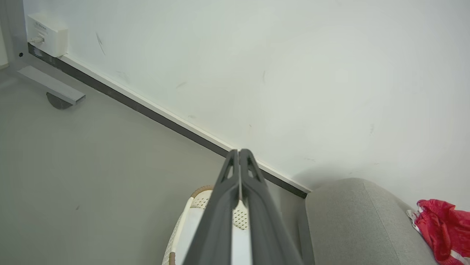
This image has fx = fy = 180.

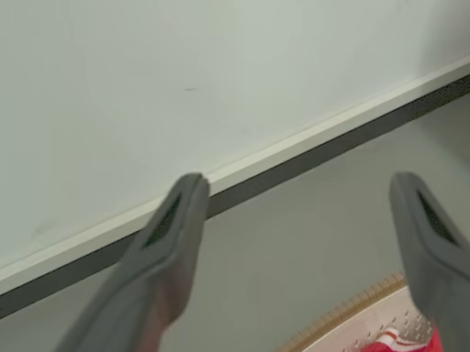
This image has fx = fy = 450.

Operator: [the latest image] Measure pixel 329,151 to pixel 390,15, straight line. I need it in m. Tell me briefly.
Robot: I'd say 0.202 metres.
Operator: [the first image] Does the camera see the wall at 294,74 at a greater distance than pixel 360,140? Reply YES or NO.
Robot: NO.
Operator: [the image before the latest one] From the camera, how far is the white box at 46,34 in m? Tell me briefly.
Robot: The camera is 0.487 metres from the white box at 46,34.
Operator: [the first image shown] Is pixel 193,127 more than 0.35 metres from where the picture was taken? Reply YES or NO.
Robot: YES.
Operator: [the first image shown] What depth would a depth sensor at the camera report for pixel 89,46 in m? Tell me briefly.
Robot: It's about 0.549 metres away.
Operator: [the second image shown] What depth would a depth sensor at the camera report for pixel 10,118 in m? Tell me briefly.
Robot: Maybe 0.430 metres.
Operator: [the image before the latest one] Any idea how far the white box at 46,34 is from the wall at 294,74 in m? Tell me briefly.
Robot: approx 0.737 metres
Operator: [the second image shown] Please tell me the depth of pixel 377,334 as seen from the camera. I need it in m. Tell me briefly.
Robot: Estimated at 0.366 metres.
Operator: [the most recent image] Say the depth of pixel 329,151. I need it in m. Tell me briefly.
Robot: Maybe 0.633 metres.
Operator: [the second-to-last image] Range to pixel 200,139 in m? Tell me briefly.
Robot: Close to 0.732 metres.
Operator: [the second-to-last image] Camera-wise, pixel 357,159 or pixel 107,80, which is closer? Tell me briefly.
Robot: Pixel 107,80, by the look of it.
